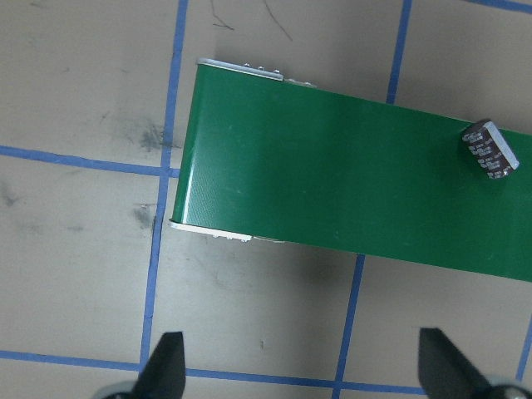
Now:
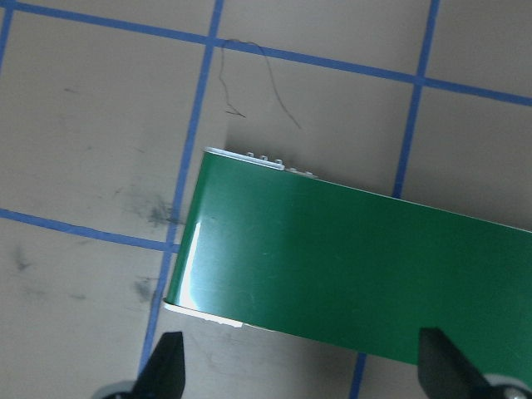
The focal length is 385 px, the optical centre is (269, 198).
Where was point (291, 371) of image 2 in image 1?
[294, 281]
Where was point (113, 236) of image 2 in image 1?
[105, 164]
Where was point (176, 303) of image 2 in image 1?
[183, 222]
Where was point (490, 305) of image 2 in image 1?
[481, 202]
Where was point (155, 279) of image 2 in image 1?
[153, 205]
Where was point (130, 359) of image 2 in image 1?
[137, 284]
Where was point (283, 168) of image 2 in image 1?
[282, 78]
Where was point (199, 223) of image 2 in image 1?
[198, 138]
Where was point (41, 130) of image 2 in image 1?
[10, 53]
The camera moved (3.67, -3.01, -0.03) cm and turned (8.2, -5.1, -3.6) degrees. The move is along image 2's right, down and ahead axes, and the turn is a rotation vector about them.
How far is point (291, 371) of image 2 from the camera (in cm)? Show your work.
In image 1: (294, 281)
Lens distortion: small
Corrected for the turn = (294, 281) rotated by (-8.2, 5.1, 3.6) degrees = (323, 345)
Parallax in x = 323 − 291 = 32 px
Pixels from centre = 323 − 269 = 54 px
Depth = (focal length × move right − pixels from centre × move ahead) ÷ parallax = (385 × 3.67 − 54 × (-0.03)) ÷ 32 = (1412.95 − (-1.62)) ÷ 32 = 1414.57 ÷ 32 = 44.2 cm
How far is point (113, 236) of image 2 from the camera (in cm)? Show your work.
In image 1: (105, 164)
Lens distortion: small
Corrected for the turn = (105, 164) rotated by (-8.2, 5.1, 3.6) degrees = (145, 211)
Parallax in x = 145 − 113 = 32 px
Pixels from centre = 145 − 269 = -124 px
Depth = (focal length × move right − pixels from centre × move ahead) ÷ parallax = (385 × 3.67 − (-124) × (-0.03)) ÷ 32 = (1412.95 − 3.72) ÷ 32 = 1409.23 ÷ 32 = 44.0 cm
